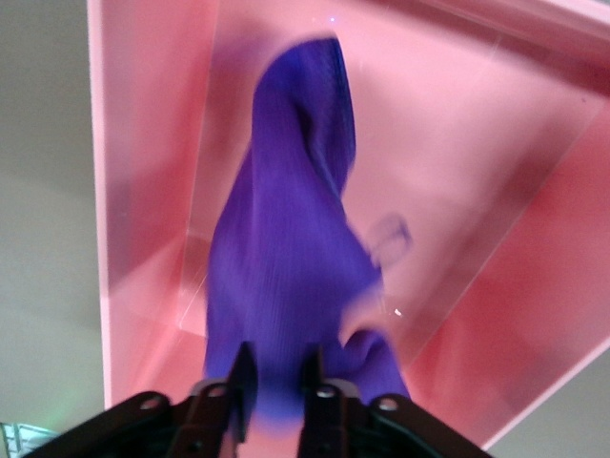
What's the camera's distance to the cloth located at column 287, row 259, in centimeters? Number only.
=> 14.6
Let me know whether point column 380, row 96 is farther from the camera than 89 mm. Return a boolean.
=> True
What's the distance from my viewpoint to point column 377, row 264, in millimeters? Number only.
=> 281
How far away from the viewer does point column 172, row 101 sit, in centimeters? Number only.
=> 18.1
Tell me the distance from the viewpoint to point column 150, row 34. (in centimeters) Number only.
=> 14.2
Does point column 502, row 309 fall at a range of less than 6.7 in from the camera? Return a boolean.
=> False
